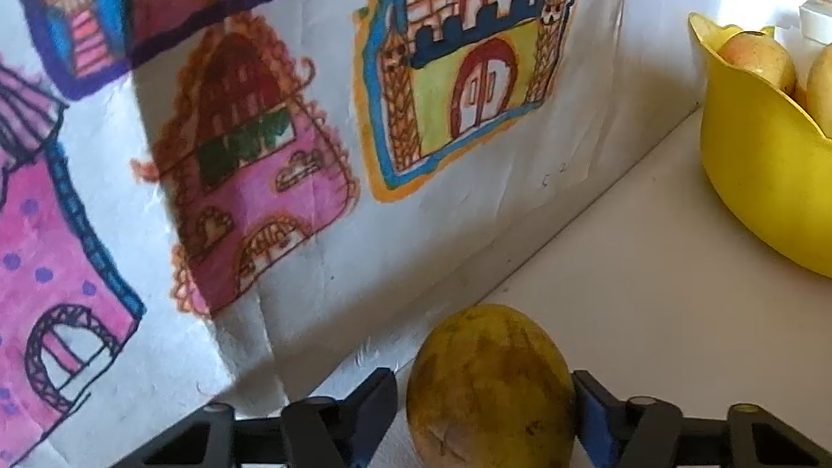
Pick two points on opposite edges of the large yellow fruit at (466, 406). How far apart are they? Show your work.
Physical size ≈ 4.5 cm
Opposite edges: (406, 406), (573, 406)
Apparent size = 573 - 406 = 167 px
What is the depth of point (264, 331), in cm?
10.0
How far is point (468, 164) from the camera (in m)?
0.138
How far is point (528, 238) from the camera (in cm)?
20.7
